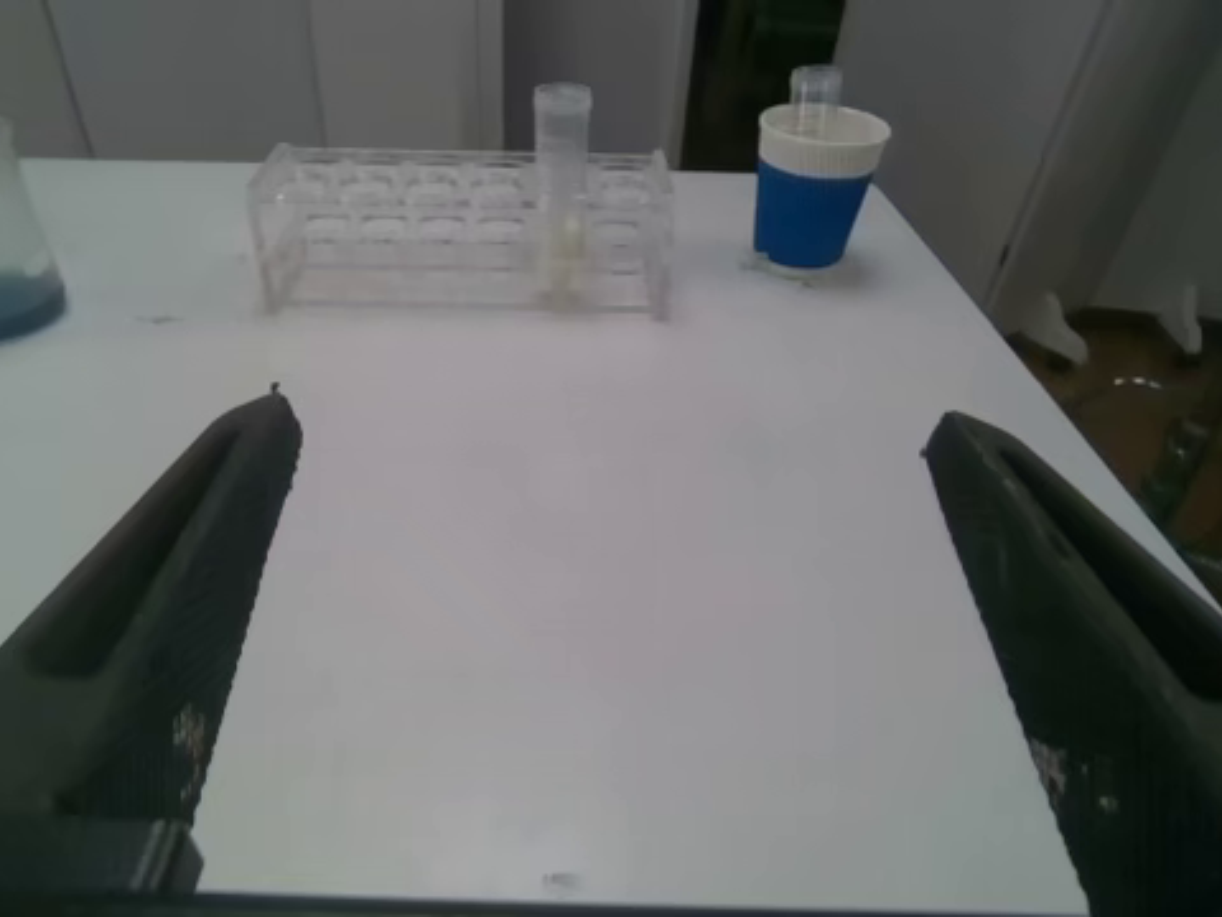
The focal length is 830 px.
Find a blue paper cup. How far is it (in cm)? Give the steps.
Pixel: (813, 169)
Opposite edges: (760, 184), (864, 191)
Size in the image = sqrt((864 - 760)^2 + (191 - 184)^2) = 104 px
Physical size: about 6.2 cm
Depth = focal length * physical size / size in the image = 830 * 6.2 / 104 = 49.5 cm
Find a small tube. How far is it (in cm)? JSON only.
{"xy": [818, 80], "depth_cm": 51.5}
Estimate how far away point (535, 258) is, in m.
0.494
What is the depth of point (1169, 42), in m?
1.450
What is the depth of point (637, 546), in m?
0.346
